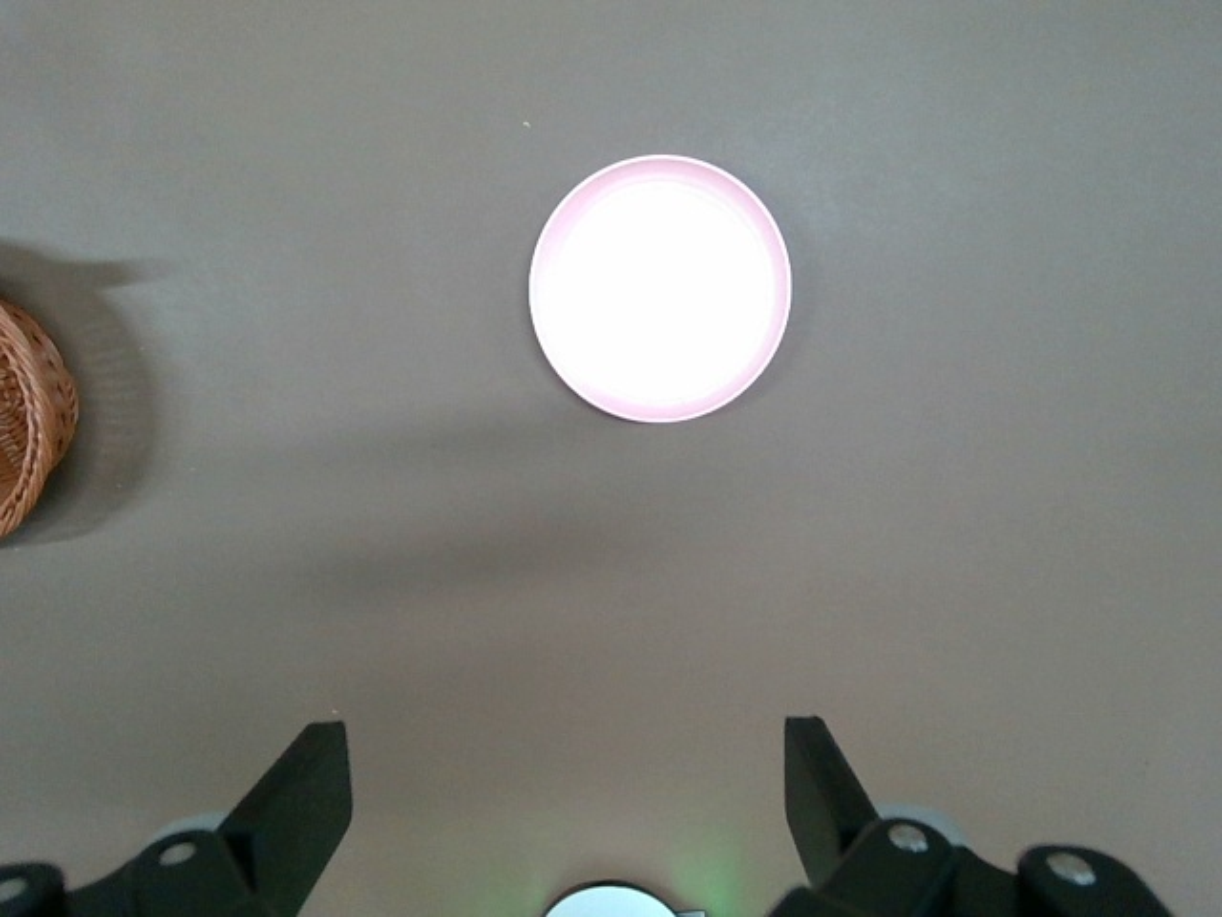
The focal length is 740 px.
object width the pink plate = 194 millimeters
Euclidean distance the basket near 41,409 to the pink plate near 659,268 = 470 millimeters
